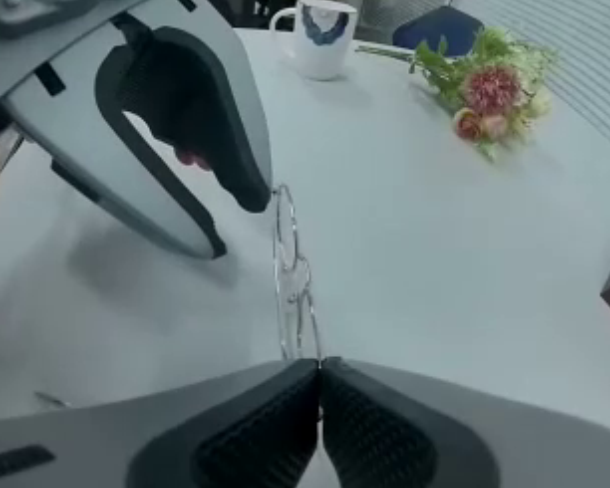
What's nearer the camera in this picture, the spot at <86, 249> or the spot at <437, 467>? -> spot at <437, 467>
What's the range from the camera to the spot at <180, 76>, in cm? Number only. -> 12.5
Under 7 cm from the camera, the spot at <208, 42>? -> no
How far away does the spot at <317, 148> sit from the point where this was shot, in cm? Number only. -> 26.7
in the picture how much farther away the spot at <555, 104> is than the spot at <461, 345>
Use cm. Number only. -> 35.5
